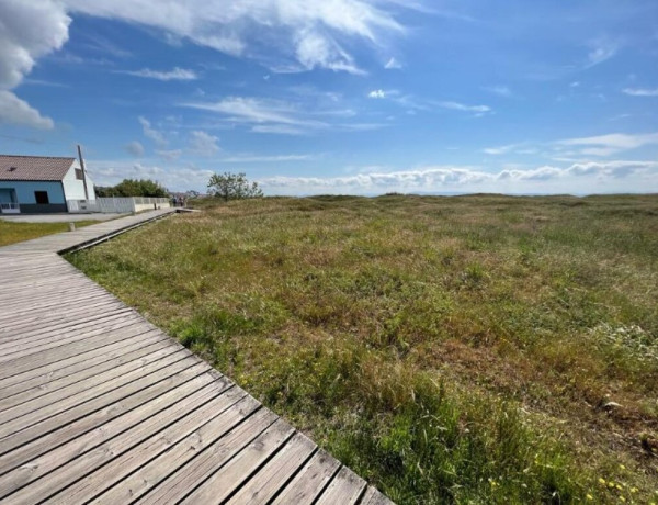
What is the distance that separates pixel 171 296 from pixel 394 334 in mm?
4824

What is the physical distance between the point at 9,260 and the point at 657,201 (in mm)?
54495

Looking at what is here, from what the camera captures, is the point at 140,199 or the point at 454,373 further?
the point at 140,199

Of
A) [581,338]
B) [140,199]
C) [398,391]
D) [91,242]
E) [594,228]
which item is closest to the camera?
[398,391]

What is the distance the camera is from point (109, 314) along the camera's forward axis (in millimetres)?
5109

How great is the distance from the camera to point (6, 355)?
12.2 feet

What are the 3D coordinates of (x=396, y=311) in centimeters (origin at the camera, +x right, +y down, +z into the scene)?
(132, 115, 588)

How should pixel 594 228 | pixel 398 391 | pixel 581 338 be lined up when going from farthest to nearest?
pixel 594 228
pixel 581 338
pixel 398 391

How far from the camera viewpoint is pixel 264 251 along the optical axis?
10.3 metres

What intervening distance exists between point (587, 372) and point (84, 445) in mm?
5765

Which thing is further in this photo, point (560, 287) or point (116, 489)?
point (560, 287)

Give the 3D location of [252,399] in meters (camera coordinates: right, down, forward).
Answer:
(-0.77, 1.47, 3.03)

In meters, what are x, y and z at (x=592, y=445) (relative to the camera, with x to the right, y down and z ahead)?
(2.66, 1.94, 3.04)

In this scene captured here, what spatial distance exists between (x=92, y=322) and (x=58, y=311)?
100cm

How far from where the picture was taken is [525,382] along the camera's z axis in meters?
3.97

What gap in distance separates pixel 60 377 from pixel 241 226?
13827mm

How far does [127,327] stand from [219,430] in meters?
2.97

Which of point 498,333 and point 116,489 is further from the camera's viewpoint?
point 498,333

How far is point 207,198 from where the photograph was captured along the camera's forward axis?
72688 millimetres

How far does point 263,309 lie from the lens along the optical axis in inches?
230

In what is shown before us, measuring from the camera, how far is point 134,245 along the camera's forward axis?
466 inches

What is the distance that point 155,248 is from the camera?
36.0 ft

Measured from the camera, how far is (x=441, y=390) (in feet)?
11.0
